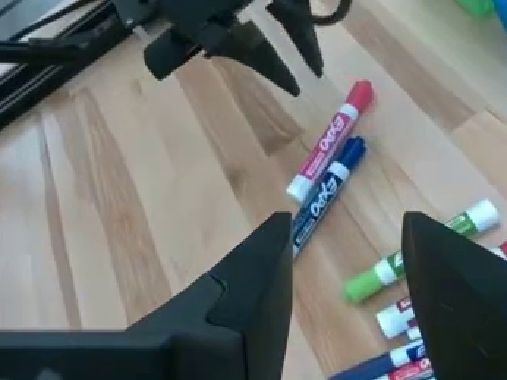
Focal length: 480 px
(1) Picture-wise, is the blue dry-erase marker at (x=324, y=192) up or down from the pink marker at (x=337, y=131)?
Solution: Down
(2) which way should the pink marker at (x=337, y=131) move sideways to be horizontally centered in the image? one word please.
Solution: Left
